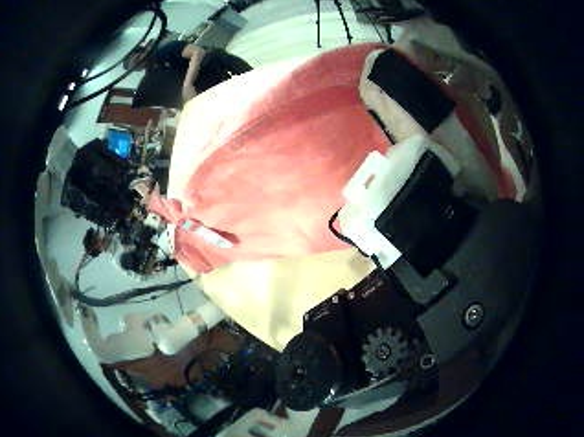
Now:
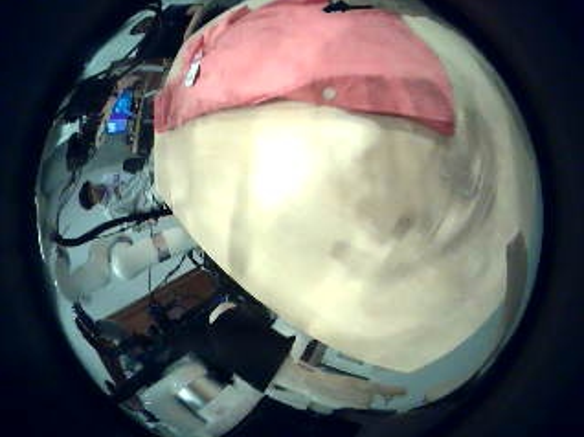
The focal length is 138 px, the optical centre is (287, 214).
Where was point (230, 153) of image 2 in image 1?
[277, 283]
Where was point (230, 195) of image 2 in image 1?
[277, 307]
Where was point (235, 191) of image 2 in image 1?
[283, 307]
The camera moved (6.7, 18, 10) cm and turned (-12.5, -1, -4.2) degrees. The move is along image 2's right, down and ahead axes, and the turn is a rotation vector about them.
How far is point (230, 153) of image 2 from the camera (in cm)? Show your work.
In image 1: (277, 283)
Lens distortion: too large to triangulate
Depth by eye ≈ 20.1 cm
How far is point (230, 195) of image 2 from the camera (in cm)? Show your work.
In image 1: (277, 307)
Lens distortion: too large to triangulate
Depth by eye ≈ 22.5 cm
